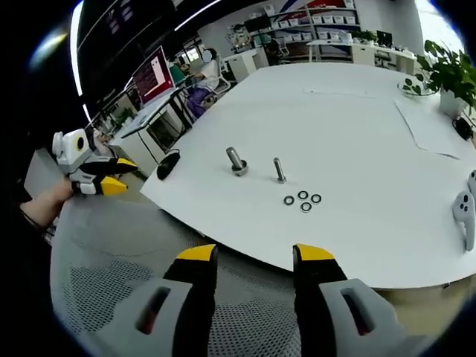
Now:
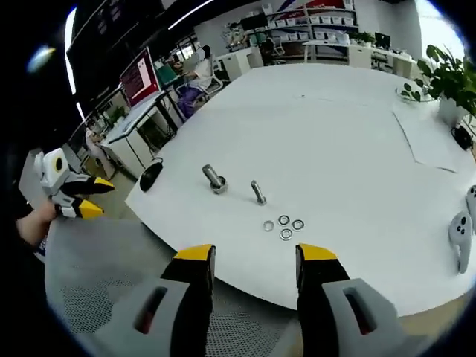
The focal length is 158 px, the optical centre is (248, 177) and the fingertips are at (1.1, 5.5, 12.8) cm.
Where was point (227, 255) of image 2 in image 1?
[249, 230]
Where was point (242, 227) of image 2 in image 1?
[263, 203]
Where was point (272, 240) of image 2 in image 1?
[292, 214]
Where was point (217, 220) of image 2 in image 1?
[238, 199]
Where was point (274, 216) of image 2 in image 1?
[294, 191]
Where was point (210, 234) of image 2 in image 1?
[232, 212]
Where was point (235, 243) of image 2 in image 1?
[256, 220]
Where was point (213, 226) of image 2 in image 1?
[234, 205]
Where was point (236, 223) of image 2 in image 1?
[258, 200]
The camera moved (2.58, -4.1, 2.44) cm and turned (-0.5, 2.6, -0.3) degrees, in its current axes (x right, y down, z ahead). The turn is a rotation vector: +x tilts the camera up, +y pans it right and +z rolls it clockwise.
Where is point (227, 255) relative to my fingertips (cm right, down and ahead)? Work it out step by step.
In image 1: (249, 230)
Lens distortion: too large to triangulate
Depth by eye ≈ 23.8 cm
Right of the camera ≈ -3.5 cm
Down from the camera ≈ 13.0 cm
Offset = (right, down, depth) - fingertips = (-3.5, 13.0, 23.8) - (1.1, 5.5, 12.8) = (-4.6, 7.5, 11.0) cm
Would the fingertips close on that exact spot? no
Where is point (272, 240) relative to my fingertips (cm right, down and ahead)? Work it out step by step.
In image 1: (292, 214)
Lens distortion: too large to triangulate
Depth by eye ≈ 23.3 cm
Right of the camera ≈ 3.8 cm
Down from the camera ≈ 10.0 cm
Offset = (right, down, depth) - fingertips = (3.8, 10.0, 23.3) - (1.1, 5.5, 12.8) = (2.7, 4.5, 10.5) cm
Would the fingertips close on that exact spot? no
